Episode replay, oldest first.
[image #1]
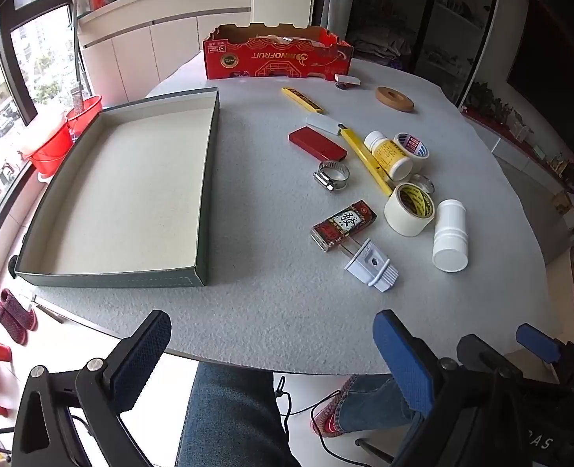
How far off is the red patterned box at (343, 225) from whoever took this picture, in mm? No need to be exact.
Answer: 212
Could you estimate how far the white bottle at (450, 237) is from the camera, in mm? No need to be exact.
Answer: 190
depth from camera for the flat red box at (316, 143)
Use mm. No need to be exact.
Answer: 276
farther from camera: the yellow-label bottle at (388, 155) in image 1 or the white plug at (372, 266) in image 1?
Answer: yellow-label bottle
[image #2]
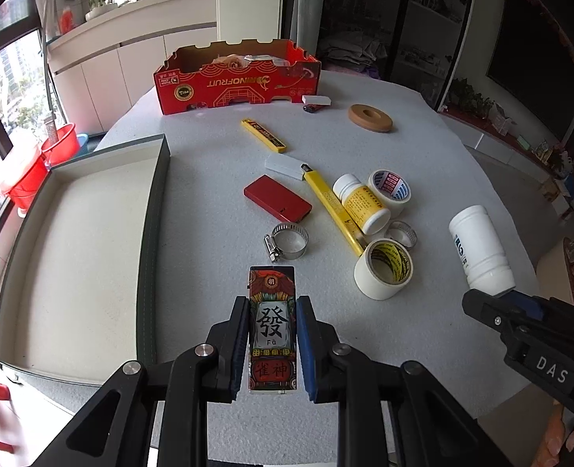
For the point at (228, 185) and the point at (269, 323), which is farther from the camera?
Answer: point at (228, 185)
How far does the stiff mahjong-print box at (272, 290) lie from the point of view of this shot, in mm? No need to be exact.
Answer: 121
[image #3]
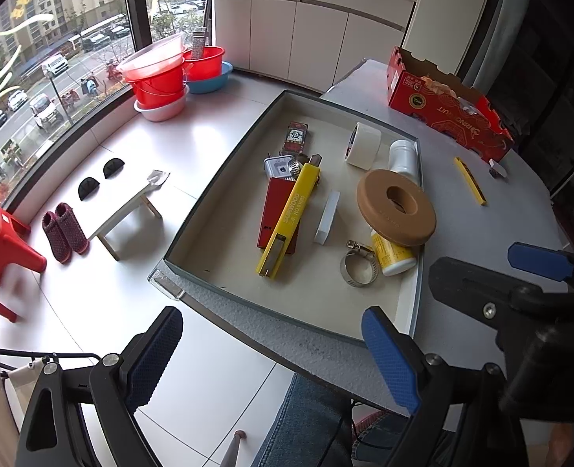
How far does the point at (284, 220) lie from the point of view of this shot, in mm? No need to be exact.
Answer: 204
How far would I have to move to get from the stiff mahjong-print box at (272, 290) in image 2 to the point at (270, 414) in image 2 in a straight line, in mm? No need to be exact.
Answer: 105
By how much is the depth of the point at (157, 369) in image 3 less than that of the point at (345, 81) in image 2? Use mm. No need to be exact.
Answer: 442
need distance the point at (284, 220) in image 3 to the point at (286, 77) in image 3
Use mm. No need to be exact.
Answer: 1451
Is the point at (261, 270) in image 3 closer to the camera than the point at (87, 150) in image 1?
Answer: yes
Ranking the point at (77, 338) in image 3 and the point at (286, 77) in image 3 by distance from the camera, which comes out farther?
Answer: point at (286, 77) in image 3
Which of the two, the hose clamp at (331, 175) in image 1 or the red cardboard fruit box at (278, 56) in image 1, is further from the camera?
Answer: red cardboard fruit box
